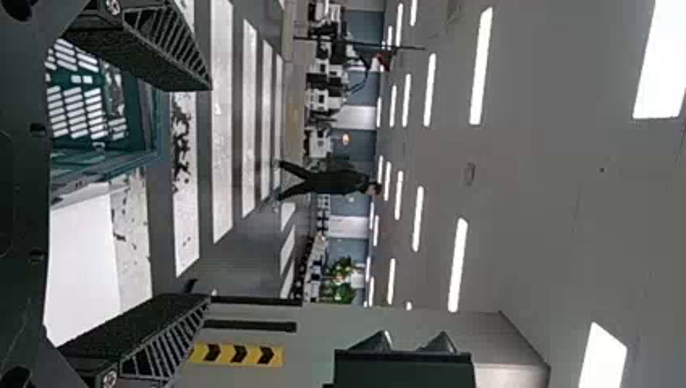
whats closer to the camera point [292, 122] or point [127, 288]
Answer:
point [127, 288]
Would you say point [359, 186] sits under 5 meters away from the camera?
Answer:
No
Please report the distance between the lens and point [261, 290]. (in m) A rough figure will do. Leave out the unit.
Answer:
5.3
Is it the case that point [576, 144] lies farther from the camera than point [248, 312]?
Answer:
No
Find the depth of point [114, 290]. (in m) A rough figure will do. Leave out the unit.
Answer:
0.6
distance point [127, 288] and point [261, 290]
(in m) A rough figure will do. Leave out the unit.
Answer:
3.5
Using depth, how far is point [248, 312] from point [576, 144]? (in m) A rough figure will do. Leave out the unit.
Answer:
2.9
